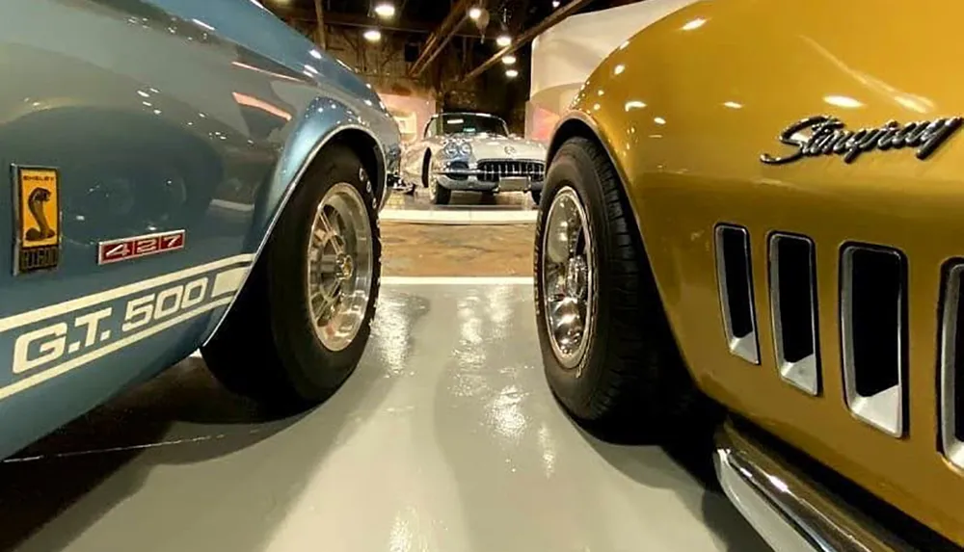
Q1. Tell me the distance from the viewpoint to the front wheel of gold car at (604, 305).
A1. Roughly 2.180 meters.

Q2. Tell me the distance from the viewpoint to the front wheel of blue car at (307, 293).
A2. Roughly 2.467 meters.

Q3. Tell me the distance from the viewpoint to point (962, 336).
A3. Roughly 1.326 meters.

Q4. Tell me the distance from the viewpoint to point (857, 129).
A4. Roughly 1.446 meters.

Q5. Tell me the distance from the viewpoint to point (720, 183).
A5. Roughly 1.664 meters.

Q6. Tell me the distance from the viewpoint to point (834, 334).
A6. Roughly 1.464 meters.

